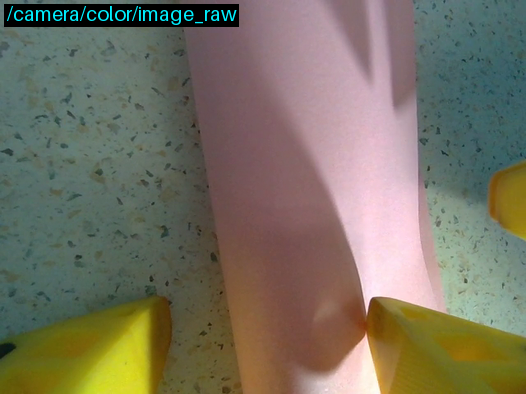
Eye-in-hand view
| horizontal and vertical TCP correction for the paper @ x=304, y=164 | 11 mm to the right; 35 mm up. |
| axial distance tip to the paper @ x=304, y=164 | 29 mm. |
